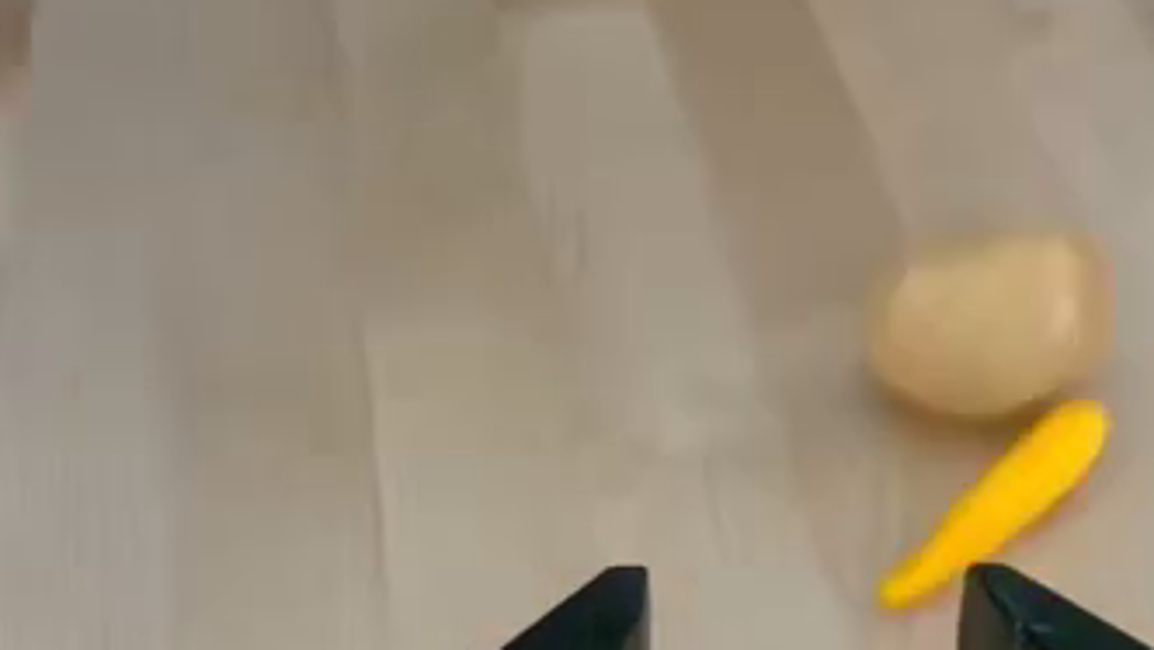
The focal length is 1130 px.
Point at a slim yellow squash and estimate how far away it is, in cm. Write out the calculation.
Pixel: (1034, 477)
Endpoints: (904, 606), (1103, 407)
Size in pixels = √((1103 - 904)² + (606 - 407)²) = 281 px
Actual size ≈ 6.4 cm
Distance from the camera = focal length × actual size / size in pixels = 1130 × 6.4 / 281 = 25.7 cm
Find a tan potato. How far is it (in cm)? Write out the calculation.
Pixel: (988, 325)
Endpoints: (872, 353), (1107, 306)
Size in pixels = √((1107 - 872)² + (353 - 306)²) = 240 px
Actual size ≈ 5.4 cm
Distance from the camera = focal length × actual size / size in pixels = 1130 × 5.4 / 240 = 25.4 cm
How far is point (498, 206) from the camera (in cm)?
30.1
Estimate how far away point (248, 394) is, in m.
0.272
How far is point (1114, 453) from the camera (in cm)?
26.0
